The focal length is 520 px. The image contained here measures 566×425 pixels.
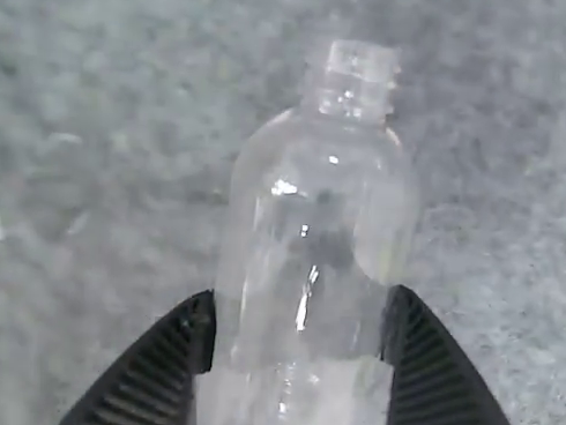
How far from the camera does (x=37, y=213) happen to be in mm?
140

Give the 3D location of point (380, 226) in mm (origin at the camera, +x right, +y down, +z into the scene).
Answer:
(26, 4, 140)

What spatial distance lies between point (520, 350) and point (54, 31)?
0.532ft

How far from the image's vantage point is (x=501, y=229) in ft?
0.505

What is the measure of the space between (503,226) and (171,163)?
98mm

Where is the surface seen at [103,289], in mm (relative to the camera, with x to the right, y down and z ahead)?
(-49, 21, 146)

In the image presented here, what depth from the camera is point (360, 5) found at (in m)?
0.136

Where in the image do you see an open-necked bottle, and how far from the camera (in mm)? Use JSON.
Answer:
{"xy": [315, 246], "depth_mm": 137}

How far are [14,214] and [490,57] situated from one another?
0.134 m

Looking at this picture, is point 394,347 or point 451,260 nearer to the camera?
point 394,347

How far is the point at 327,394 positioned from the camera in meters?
0.143

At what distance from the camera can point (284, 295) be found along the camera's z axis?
5.48 inches

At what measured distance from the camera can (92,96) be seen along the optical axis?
13.5 centimetres

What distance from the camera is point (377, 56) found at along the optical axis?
13.9 cm

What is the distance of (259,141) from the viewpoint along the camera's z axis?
0.139 meters

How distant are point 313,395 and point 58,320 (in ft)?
0.241
